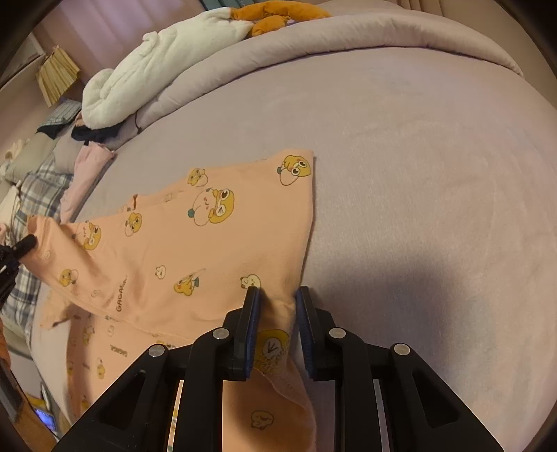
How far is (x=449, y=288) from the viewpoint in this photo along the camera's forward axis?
0.273 ft

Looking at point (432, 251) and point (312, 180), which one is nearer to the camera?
point (432, 251)

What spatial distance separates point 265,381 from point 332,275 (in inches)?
2.72

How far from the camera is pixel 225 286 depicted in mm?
132

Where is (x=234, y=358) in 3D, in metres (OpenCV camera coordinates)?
(-0.016, 0.043, 0.067)

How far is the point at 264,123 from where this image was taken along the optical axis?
21.4 centimetres

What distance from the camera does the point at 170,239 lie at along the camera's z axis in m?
0.172

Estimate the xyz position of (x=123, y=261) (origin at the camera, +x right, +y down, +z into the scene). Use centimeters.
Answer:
(-16.6, 2.5, 18.4)

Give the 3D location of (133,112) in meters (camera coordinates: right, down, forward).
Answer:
(-0.397, -0.345, 0.412)

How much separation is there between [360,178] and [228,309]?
0.121m

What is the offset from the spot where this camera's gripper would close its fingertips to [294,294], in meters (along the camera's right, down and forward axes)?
(0.008, -0.005, -0.012)

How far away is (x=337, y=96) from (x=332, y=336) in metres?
0.236

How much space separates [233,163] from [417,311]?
0.620 ft

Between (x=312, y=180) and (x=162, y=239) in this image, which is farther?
(x=162, y=239)

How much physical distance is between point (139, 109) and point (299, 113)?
1.658ft

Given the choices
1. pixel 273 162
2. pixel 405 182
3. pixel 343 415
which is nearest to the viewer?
pixel 343 415

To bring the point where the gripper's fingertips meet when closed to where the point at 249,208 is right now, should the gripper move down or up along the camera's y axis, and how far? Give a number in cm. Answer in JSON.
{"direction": "up", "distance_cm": 5.8}

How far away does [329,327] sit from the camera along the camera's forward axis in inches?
3.21

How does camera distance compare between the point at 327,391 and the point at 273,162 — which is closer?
the point at 327,391

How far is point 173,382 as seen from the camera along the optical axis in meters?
0.059

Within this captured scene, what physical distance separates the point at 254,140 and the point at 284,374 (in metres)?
0.205

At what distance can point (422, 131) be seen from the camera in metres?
0.135

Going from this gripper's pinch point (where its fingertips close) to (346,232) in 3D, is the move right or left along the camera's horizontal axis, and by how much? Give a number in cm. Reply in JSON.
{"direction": "right", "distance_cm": 3.8}

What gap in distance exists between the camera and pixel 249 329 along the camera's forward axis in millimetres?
81

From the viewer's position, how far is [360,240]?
11.5cm

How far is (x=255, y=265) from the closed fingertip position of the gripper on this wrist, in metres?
0.025

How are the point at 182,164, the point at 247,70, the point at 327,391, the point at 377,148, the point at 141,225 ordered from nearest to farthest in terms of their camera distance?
the point at 327,391, the point at 377,148, the point at 141,225, the point at 182,164, the point at 247,70
